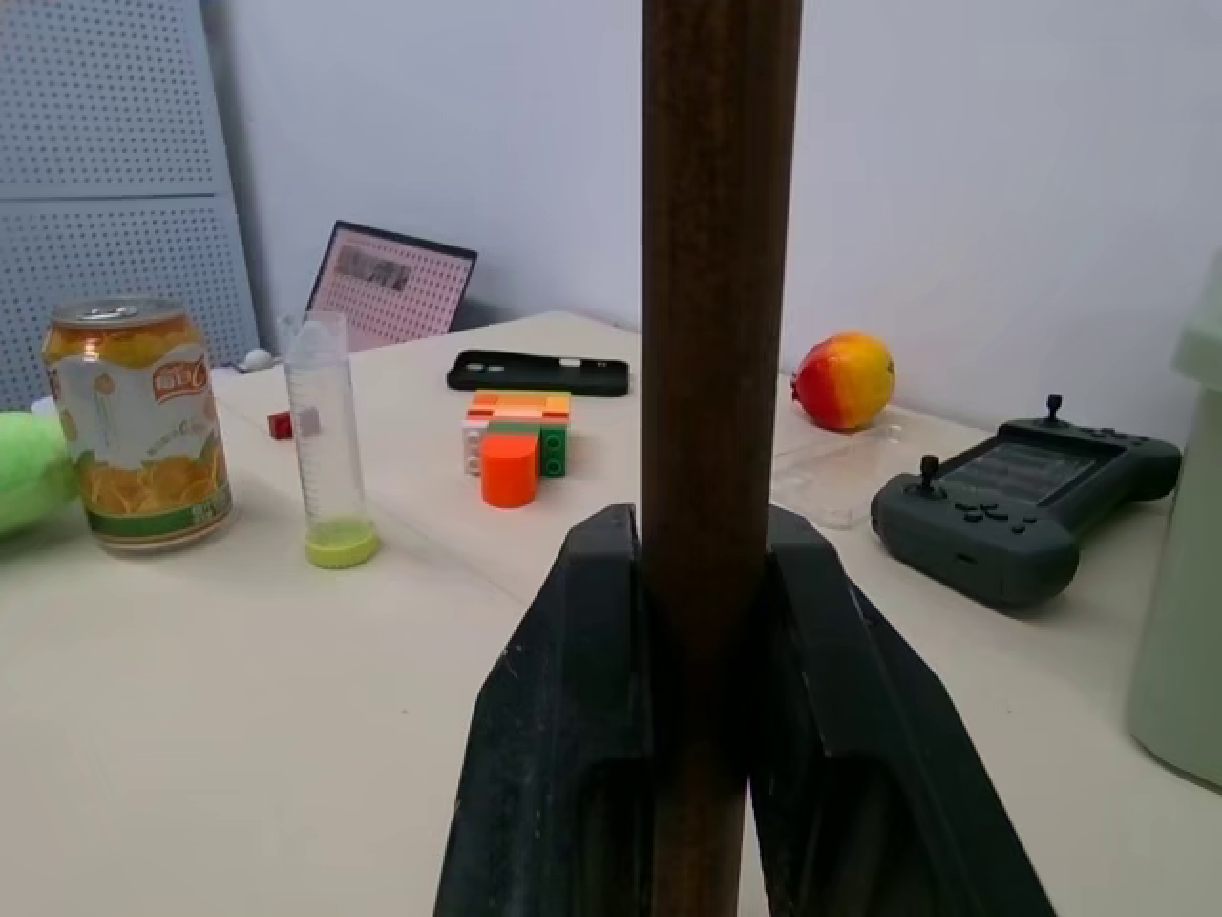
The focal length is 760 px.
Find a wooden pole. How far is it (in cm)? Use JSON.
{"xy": [718, 56], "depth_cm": 6.0}
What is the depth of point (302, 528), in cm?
40.8
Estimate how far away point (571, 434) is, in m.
0.53
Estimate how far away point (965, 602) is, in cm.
35.2
